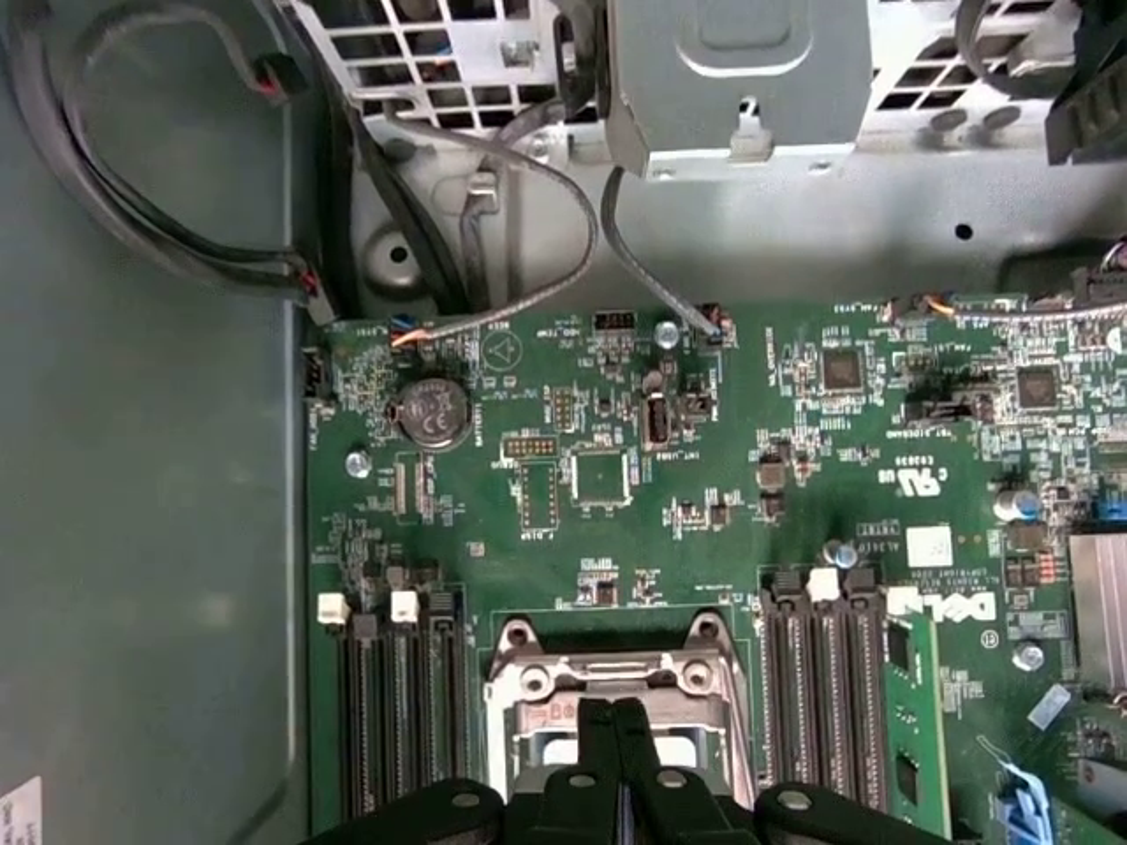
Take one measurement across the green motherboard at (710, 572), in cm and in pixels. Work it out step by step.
Real size ~ 22.7 cm
Edge pixels: (309, 572), (1073, 572)
Size in pixels = 1073 - 309 = 764 px
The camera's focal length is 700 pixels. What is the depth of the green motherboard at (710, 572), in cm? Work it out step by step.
Depth = focal length * real size / size in pixels = 700 * 22.7 / 764 = 20.8 cm
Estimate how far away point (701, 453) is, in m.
0.208
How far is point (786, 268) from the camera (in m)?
0.227
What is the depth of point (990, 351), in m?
0.208
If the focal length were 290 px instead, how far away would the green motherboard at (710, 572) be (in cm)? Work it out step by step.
Depth = focal length * real size / size in pixels = 290 * 22.7 / 764 = 8.6 cm
